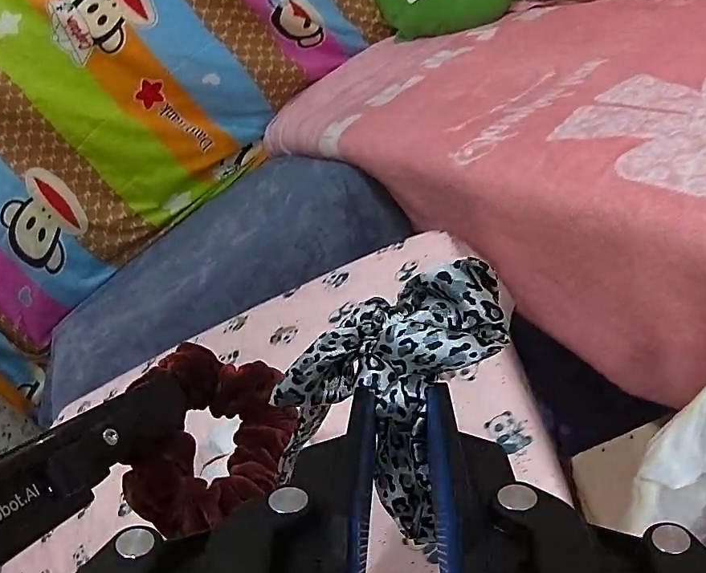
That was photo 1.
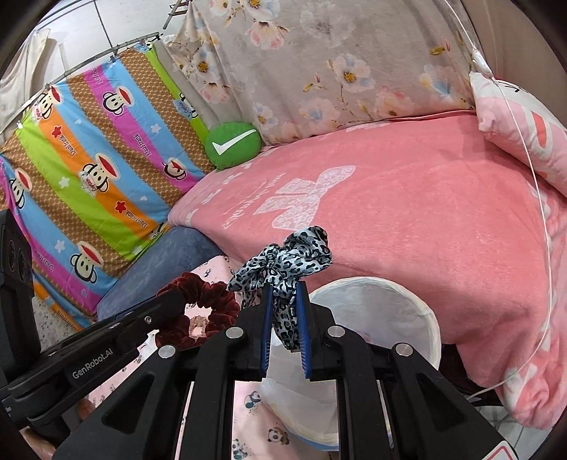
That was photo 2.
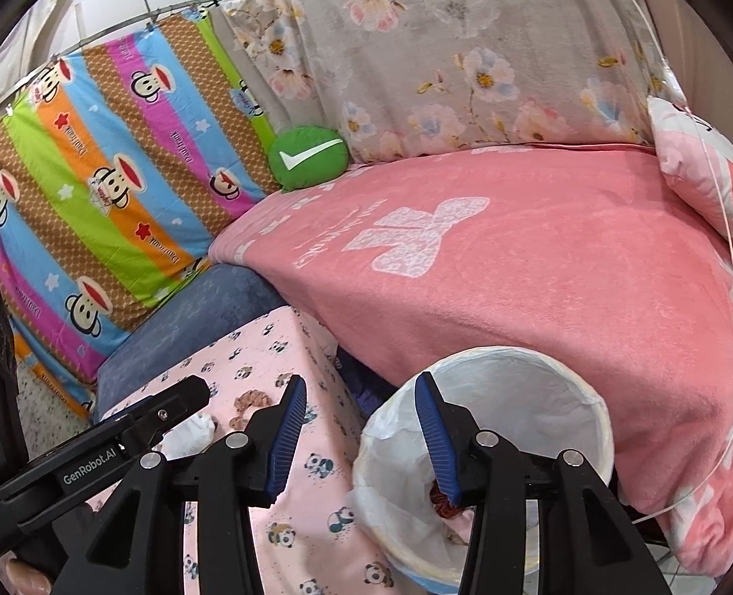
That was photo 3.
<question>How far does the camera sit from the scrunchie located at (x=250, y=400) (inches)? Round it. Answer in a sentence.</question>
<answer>The camera is separated from the scrunchie located at (x=250, y=400) by 15 in.</answer>
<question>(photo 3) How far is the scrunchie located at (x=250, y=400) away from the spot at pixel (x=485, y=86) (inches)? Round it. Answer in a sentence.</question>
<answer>The straight-line distance between the scrunchie located at (x=250, y=400) and the spot at pixel (x=485, y=86) is 37 in.</answer>
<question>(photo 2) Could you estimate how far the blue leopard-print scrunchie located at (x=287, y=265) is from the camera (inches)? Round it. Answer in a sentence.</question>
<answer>From the lens, the blue leopard-print scrunchie located at (x=287, y=265) is about 5 in away.</answer>
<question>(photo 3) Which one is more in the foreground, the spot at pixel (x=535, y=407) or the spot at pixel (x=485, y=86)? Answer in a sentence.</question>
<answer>Comparing the spot at pixel (x=535, y=407) with the spot at pixel (x=485, y=86), the nearer to the camera is the spot at pixel (x=535, y=407).</answer>
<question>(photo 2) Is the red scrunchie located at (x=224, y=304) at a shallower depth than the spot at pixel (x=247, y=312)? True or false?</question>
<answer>false</answer>
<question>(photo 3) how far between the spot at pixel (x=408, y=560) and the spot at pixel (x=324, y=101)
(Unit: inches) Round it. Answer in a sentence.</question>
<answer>Measured point to point, the spot at pixel (x=408, y=560) and the spot at pixel (x=324, y=101) are 54 in apart.</answer>
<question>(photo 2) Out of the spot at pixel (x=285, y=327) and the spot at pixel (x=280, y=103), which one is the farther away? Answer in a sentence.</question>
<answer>Of the pair the spot at pixel (x=285, y=327) and the spot at pixel (x=280, y=103), the one farther out is the spot at pixel (x=280, y=103).</answer>
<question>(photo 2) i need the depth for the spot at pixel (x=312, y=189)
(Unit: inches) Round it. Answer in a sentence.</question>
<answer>Seen from the camera, the spot at pixel (x=312, y=189) lies at a depth of 22 in.</answer>
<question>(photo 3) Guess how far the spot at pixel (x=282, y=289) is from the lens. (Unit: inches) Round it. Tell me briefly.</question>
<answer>The spot at pixel (x=282, y=289) sits 30 in from the camera.</answer>
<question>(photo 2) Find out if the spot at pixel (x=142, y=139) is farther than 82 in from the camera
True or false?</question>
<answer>false</answer>
